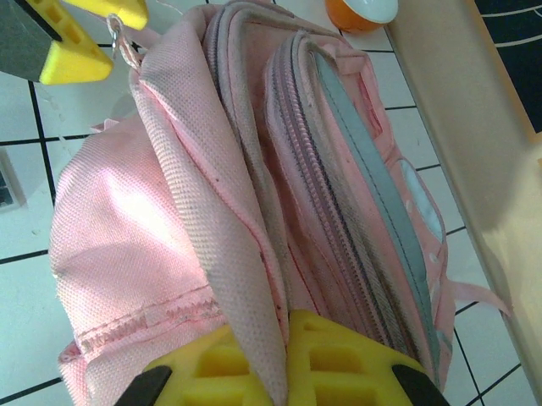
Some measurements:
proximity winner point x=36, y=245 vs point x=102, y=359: point x=102, y=359
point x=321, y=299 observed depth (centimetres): 11
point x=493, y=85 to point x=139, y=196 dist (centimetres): 53
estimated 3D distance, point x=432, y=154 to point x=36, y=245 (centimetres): 51
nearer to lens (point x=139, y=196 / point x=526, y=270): point x=139, y=196
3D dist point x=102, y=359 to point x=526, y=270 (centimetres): 55
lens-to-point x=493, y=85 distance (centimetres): 46
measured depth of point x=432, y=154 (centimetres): 51
